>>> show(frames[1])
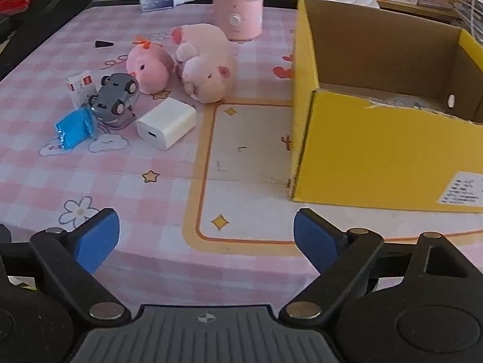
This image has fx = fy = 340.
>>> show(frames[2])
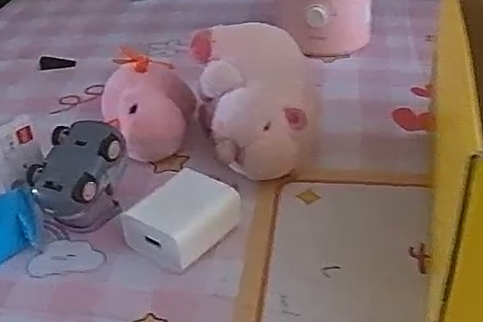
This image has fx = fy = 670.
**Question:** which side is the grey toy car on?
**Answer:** left

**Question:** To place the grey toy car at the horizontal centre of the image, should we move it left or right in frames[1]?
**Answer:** right

